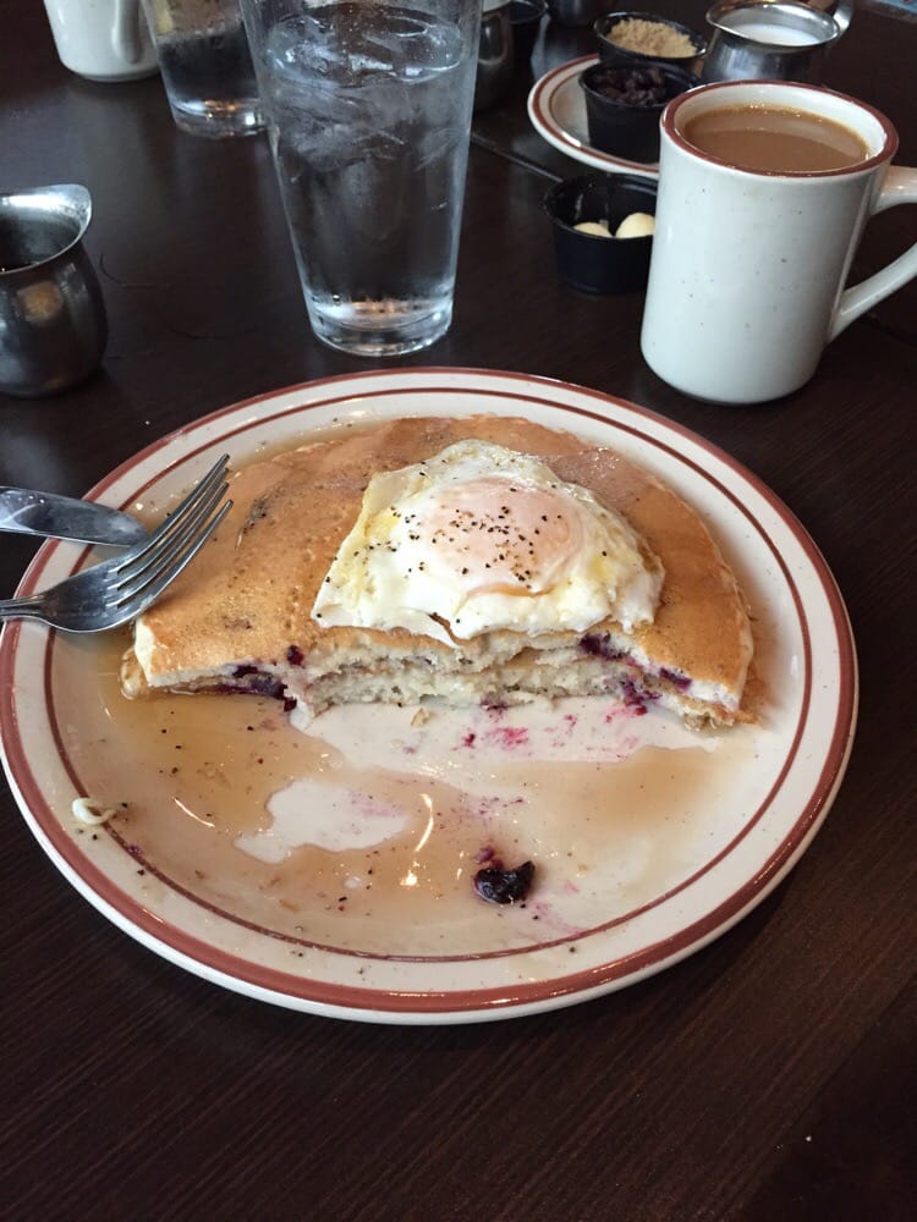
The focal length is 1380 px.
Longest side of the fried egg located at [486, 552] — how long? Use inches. About 4.2 inches
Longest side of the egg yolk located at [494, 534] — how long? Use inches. About 2.3 inches
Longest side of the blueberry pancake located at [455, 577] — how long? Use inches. About 7.3 inches
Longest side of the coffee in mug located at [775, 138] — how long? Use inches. About 2.7 inches
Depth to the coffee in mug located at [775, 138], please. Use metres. About 0.522 metres
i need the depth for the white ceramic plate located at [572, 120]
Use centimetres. About 69.4 centimetres
